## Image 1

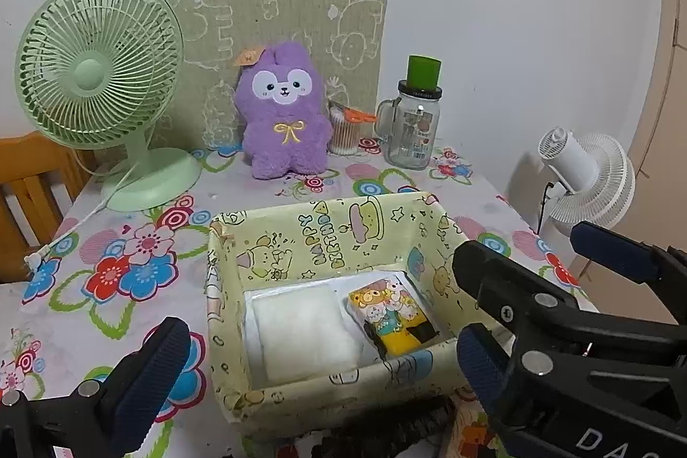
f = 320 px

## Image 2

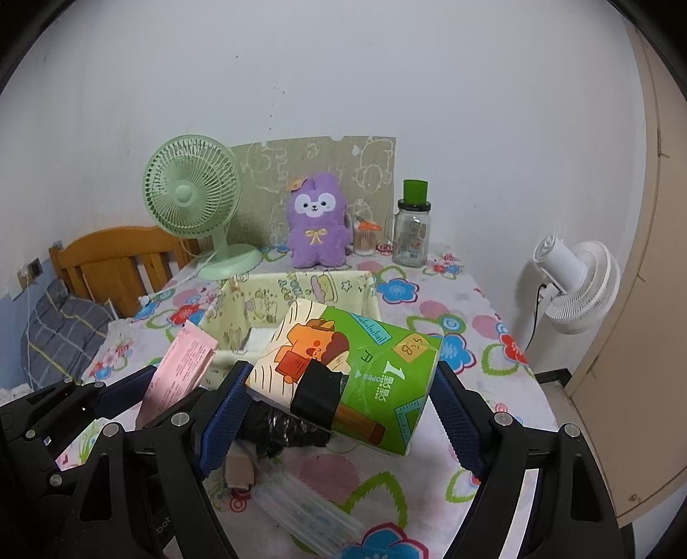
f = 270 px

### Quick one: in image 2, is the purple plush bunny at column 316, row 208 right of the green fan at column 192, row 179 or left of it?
right

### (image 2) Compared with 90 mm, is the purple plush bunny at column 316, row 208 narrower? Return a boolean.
false

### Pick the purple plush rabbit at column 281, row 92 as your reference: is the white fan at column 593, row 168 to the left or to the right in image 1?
right

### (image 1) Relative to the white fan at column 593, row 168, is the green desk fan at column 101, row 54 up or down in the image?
up

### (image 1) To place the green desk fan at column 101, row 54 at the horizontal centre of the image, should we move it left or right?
right

